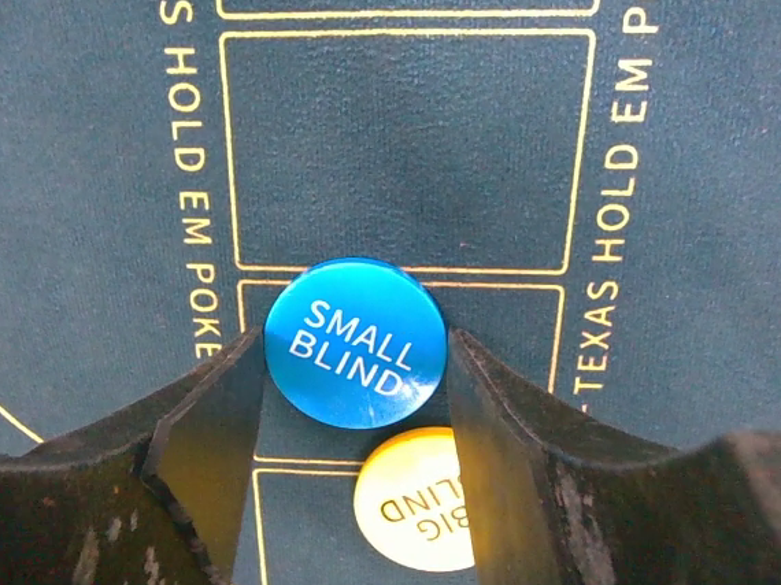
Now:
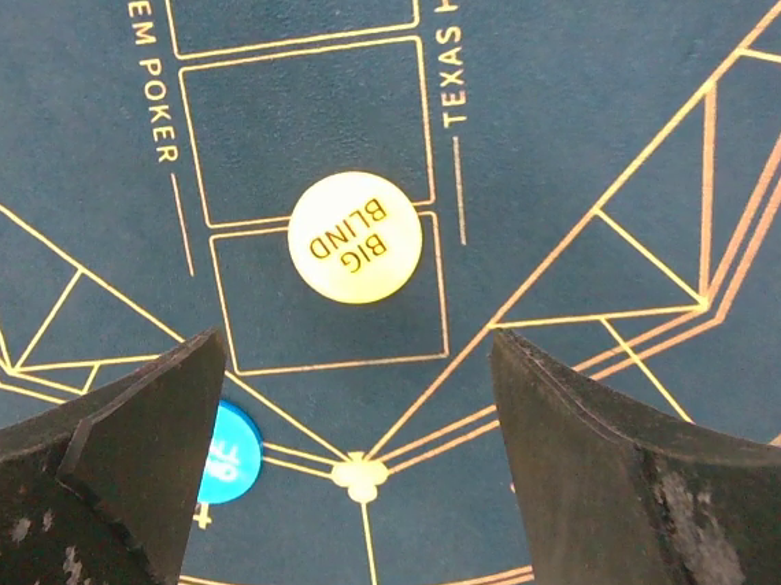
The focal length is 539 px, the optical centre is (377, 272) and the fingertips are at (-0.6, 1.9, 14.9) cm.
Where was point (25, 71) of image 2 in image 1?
[35, 255]
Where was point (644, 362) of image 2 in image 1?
out of view
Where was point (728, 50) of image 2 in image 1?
out of view
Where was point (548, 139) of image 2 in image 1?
[701, 422]
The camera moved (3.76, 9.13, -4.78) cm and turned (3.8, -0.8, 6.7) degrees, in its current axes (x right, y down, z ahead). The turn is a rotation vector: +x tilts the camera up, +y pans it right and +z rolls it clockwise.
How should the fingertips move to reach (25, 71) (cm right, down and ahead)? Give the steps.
Match in image 1: (35, 255)
Lens distortion: small
With the camera's turn undone = (35, 255) rotated by (-3.8, 0.8, -6.7) degrees = (47, 330)
Disparity in y = 330 - 71 = 259 px
Pixels from centre = 330 - 272 = 58 px
Depth = (focal length * move down - pixels from centre * move ahead) / disparity = (539 * 9.13 - 58 * (-4.78)) / 259 = (4921.07 - (-277.24)) / 259 = 5198.31 / 259 = 20.1 cm
Right of the camera ≈ -13.3 cm
Down from the camera ≈ -7.6 cm
From the fingertips = (right, down, depth) - fingertips = (-13.3, -7.6, 20.1) - (-0.6, 1.9, 14.9) = (-12.7, -9.5, 5.2) cm
Would the fingertips close on that exact spot? no
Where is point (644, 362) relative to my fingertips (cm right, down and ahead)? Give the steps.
Match in image 1: out of view, so can't triangulate
Depth ≈ 21.8 cm
Right of the camera = (x - centre x) * depth / focal length = (644 - 377) * 21.8 / 539 = 10.8 cm
Down from the camera = (y - centre y) * depth / focal length = (362 - 272) * 21.8 / 539 = 3.6 cm
From the fingertips = (right, down, depth) - fingertips = (10.8, 3.6, 21.8) - (-0.6, 1.9, 14.9) = (11.4, 1.7, 6.9) cm
Would the fingertips close on that exact spot? no
